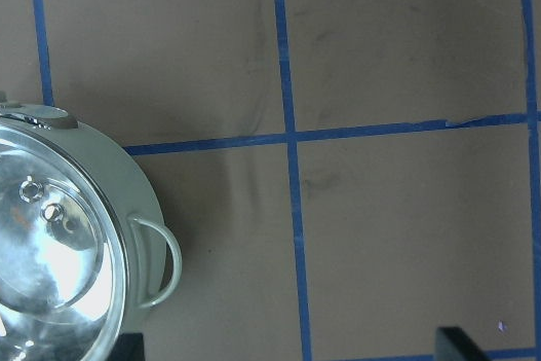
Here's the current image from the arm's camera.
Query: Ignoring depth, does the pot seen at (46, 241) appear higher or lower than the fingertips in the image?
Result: In the image, the pot seen at (46, 241) appears higher than the fingertips.
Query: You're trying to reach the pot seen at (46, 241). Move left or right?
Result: That's left.
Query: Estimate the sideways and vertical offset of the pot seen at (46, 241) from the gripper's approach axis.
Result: Move the gripper 20.7 centimetres left and 4.2 centimetres down.
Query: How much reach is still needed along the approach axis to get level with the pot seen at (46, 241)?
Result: 28.9 centimetres.
